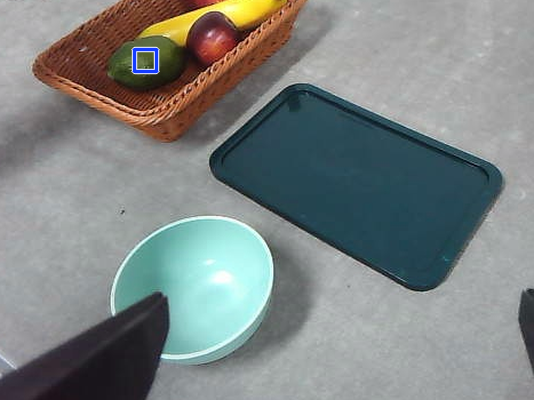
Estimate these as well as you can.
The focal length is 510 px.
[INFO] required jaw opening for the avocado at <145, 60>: 59 millimetres.
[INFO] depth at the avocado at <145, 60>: 578 millimetres.
